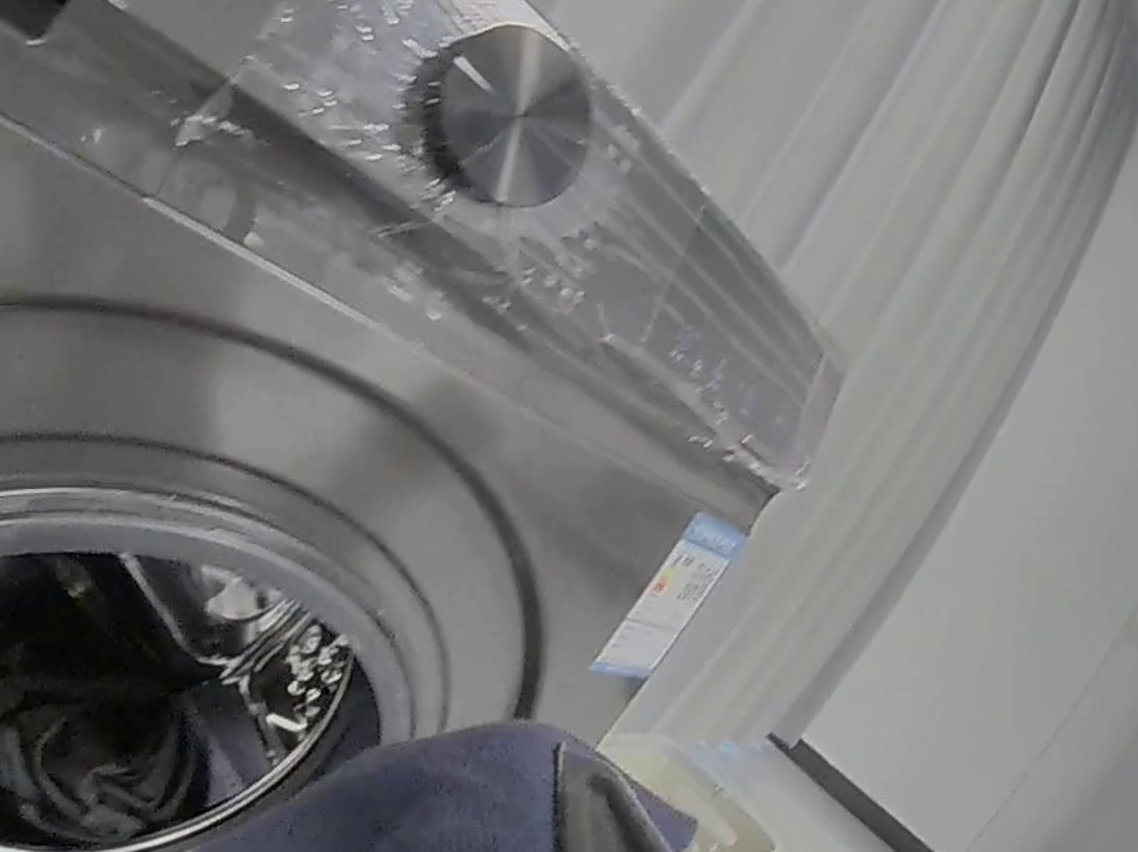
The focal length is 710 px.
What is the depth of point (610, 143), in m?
0.26
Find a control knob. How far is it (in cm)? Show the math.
Location: (499, 111)
Edges: (478, 32), (537, 207)
Size in the image = sqrt((537 - 478)^2 + (207 - 32)^2) = 185 px
True size ≈ 6.2 cm
Distance = focal length * true size / size in the image = 710 * 6.2 / 185 = 23.8 cm
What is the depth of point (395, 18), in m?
0.20
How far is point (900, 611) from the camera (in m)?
2.18
